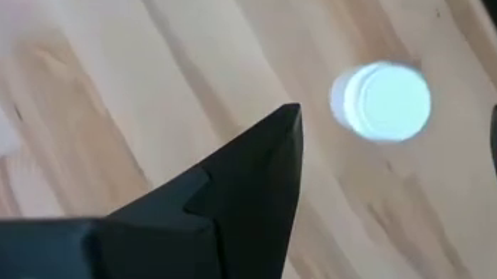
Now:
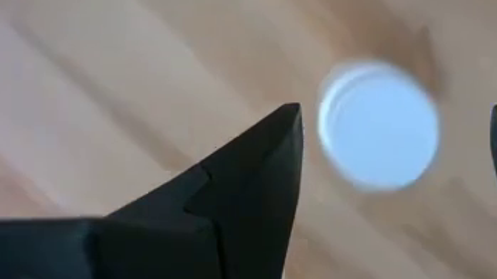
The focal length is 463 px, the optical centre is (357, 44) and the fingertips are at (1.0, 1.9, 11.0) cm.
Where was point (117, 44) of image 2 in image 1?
[202, 15]
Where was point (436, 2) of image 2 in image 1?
[430, 44]
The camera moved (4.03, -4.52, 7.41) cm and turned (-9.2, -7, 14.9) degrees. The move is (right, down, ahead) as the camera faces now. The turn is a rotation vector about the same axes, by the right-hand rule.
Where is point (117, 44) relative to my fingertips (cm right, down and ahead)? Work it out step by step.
In image 1: (202, 15)
Lens distortion: small
With the camera's turn undone = (202, 15) rotated by (9.2, 7, -14.9) degrees = (249, -25)
Parallax in x = 249 - 117 = 132 px
Pixels from centre = 249 - 357 = -108 px
Depth = (focal length · move right - pixels from centre · move ahead) / parallax = (463 · 4.03 - (-108) · 7.41) / 132 = (1865.89 - (-800.28)) / 132 = 2666.17 / 132 = 20.2 cm
Right of the camera = (x - centre x) · depth / focal length = (117 - 357) · 20.2 / 463 = -10.5 cm
Down from the camera = (y - centre y) · depth / focal length = (44 - 44) · 20.2 / 463 = 0.0 cm
Offset = (right, down, depth) - fingertips = (-10.5, 0.0, 20.2) - (1.0, 1.9, 11.0) = (-11.5, -1.9, 9.2) cm
Between the fingers? no
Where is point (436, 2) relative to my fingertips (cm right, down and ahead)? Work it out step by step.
In image 1: (430, 44)
Lens distortion: small
With the camera's turn undone = (430, 44) rotated by (9.2, 7, -14.9) degrees = (478, -59)
Parallax in y = -59 - 2 = -61 px
Pixels from centre = -59 - 44 = -103 px
Depth = (focal length · move down - pixels from centre · move ahead) / parallax = (463 · (-4.52) - (-103) · 7.41) / (-61) = (-2092.76 - (-763.23)) / (-61) = -1329.53 / (-61) = 21.8 cm
Right of the camera = (x - centre x) · depth / focal length = (436 - 357) · 21.8 / 463 = 3.7 cm
Down from the camera = (y - centre y) · depth / focal length = (2 - 44) · 21.8 / 463 = -2.0 cm
Offset = (right, down, depth) - fingertips = (3.7, -2.0, 21.8) - (1.0, 1.9, 11.0) = (2.7, -3.9, 10.8) cm
Between the fingers? no
